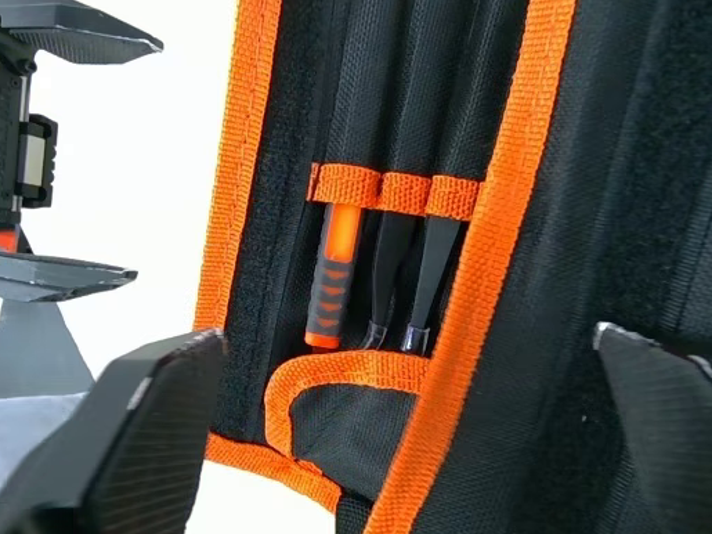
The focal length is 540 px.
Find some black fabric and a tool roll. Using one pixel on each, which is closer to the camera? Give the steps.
Black fabric: at (347, 424), depth: about 14.8 cm
Tool roll: at (476, 170), depth: about 12.5 cm
Compare the depths: 12.5 < 14.8
Closer: tool roll
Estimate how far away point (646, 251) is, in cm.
9.9
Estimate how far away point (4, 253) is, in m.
0.179
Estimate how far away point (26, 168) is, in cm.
20.8
